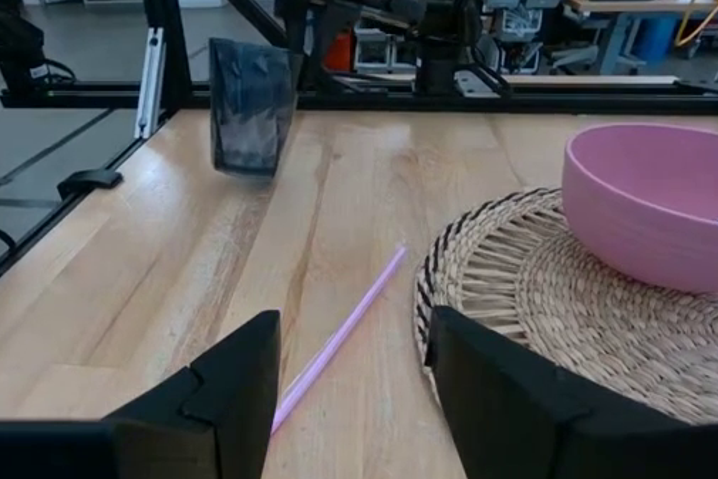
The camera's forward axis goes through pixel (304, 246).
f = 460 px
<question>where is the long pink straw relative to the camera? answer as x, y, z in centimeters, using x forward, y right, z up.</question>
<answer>[26.8, 0.7, -6.7]</answer>
